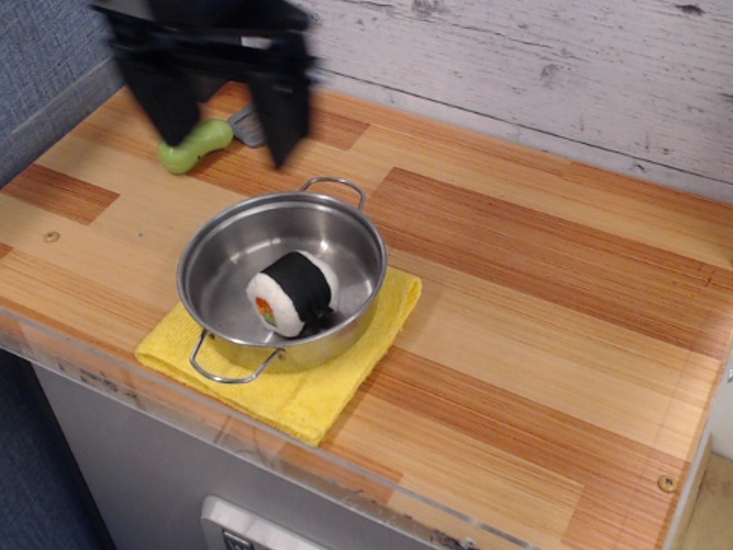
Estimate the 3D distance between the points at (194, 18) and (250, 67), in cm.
2.8
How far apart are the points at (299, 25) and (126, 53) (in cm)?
8.0
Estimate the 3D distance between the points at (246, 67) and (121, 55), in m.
0.05
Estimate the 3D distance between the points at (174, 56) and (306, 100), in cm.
5.6
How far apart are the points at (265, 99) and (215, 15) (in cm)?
3.6
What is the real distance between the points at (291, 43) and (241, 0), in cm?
3.0
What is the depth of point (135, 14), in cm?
35.7
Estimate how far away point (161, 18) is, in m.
0.35
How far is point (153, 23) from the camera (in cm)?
35.3
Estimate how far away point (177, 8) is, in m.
0.34
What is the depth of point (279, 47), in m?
0.35
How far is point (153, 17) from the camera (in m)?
0.35
